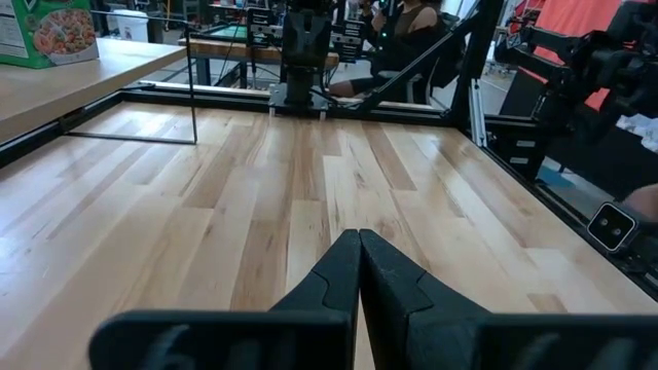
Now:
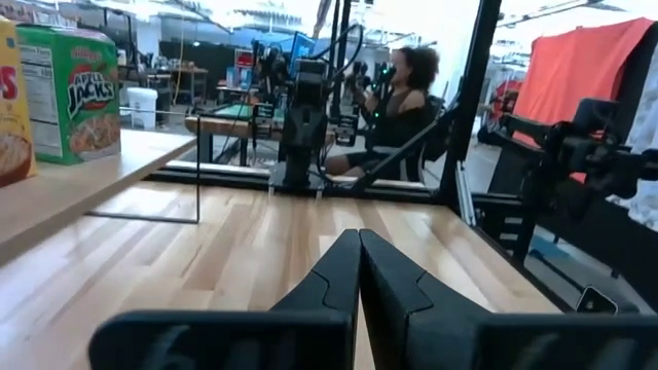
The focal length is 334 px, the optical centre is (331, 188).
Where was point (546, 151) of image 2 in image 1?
[570, 67]
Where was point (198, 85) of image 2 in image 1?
[191, 7]
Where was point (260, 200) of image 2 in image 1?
[261, 122]
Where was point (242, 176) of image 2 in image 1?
[240, 97]
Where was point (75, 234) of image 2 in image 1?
[68, 155]
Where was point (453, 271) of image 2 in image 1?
[463, 191]
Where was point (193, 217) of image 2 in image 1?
[190, 138]
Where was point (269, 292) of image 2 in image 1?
[272, 209]
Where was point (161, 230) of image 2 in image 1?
[158, 151]
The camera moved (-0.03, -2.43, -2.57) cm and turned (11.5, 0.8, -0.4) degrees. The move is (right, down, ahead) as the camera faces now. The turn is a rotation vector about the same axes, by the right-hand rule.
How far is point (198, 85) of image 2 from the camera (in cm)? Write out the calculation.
Match in image 1: (191, 7)
Lens distortion: small
Without the rotation = (191, 7) rotated by (-11.5, -0.8, 0.4) degrees = (198, 85)
Shift in x = 198 − 198 = 0 px, too small to triangulate
Depth by eye ≈ 444.6 cm
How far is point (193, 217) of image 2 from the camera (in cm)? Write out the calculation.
Match in image 1: (190, 138)
Lens distortion: small
Without the rotation = (190, 138) rotated by (-11.5, -0.8, 0.4) degrees = (186, 204)
Shift in y = 204 − 217 = -13 px
Pixels from centre = 204 − 188 = 16 px
Depth = (focal length × move down − pixels from centre × move ahead) ÷ shift = (334 × (-2.43) − 16 × (-2.57)) ÷ (-13) = (-811.62 − (-41.12)) ÷ (-13) = -770.5 ÷ (-13) = 59.3 cm
